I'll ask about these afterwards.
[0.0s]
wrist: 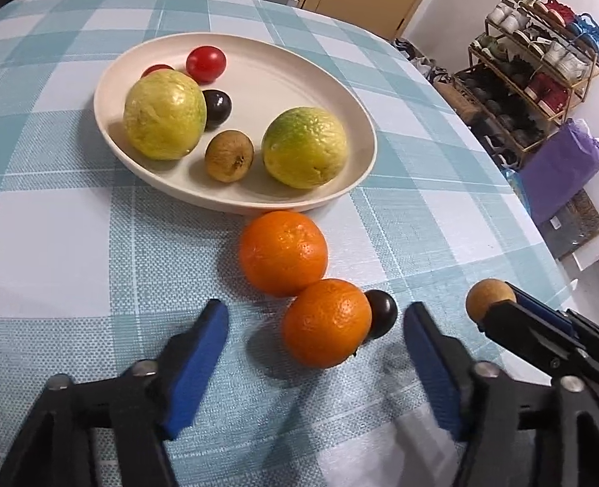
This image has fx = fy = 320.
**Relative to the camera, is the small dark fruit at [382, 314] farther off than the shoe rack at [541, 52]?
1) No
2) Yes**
1) No

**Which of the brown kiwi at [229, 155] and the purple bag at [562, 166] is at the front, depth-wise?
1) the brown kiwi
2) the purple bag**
1) the brown kiwi

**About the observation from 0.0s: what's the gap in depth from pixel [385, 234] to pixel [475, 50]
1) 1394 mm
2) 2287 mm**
1) 1394 mm

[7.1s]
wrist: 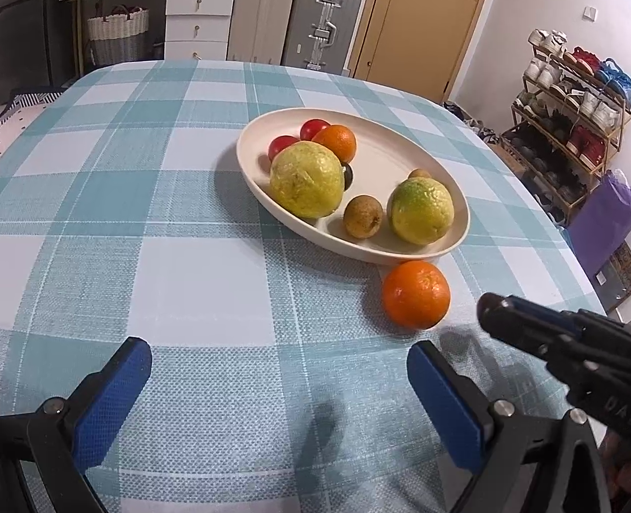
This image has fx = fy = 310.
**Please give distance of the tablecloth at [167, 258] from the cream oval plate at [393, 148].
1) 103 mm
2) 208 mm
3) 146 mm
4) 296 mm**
4) 296 mm

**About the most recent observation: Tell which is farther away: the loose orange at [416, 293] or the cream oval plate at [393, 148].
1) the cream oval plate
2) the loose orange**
1) the cream oval plate

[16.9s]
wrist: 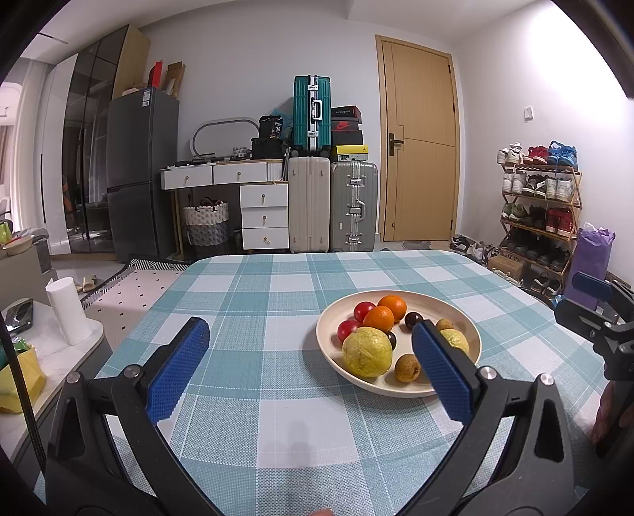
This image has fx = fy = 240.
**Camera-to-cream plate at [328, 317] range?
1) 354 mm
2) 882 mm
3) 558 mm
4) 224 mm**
1) 354 mm

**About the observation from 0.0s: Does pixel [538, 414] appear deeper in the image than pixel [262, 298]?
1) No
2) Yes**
1) No

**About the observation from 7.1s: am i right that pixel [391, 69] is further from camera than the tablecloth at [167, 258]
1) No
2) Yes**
2) Yes

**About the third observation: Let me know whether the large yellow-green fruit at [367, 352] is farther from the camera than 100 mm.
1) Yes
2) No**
1) Yes

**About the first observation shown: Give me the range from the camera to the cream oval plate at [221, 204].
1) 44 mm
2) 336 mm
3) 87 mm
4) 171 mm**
4) 171 mm

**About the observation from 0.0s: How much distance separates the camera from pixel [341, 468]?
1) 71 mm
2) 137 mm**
2) 137 mm

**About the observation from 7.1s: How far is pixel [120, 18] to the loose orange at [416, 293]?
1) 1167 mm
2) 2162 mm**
2) 2162 mm

